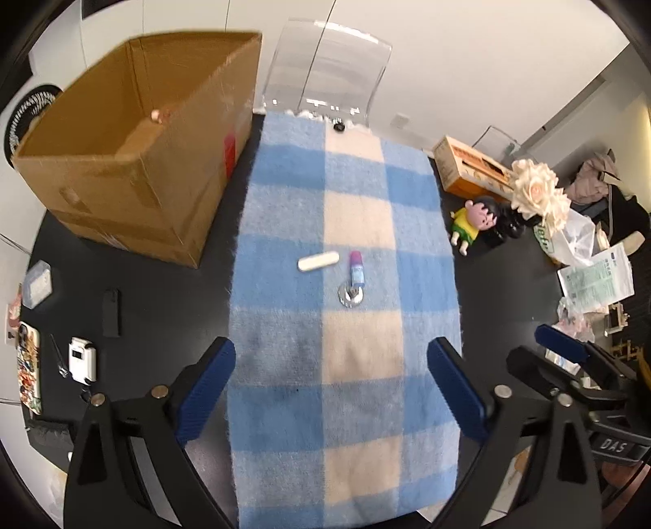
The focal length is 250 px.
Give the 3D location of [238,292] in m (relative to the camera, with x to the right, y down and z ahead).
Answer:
(-0.123, 0.032, 0.317)

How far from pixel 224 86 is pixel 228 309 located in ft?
0.89

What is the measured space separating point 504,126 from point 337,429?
1.73m

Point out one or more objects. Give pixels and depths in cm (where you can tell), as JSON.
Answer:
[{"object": "dark vase", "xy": [512, 222], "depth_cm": 43.4}, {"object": "orange box", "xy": [472, 171], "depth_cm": 48.3}, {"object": "clear chair", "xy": [325, 68]}, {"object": "black bar", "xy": [111, 311]}, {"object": "phone", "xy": [29, 366]}, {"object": "purple cap", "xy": [356, 258], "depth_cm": 37.5}]

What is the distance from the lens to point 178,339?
0.27m

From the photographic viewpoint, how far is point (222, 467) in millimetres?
229

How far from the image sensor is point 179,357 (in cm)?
26.6

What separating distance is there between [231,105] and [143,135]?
0.874 feet

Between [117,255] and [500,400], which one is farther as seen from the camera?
[117,255]

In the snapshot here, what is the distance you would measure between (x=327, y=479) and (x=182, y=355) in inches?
10.40

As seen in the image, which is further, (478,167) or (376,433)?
(478,167)

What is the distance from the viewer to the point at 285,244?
0.36 m

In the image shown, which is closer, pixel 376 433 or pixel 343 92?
pixel 376 433

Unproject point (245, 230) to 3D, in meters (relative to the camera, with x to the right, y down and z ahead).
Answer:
(-0.124, -0.056, 0.346)

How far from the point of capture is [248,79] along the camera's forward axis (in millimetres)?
259

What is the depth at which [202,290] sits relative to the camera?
11.92 inches

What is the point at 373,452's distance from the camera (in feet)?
0.95

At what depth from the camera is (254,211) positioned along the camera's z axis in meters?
0.36
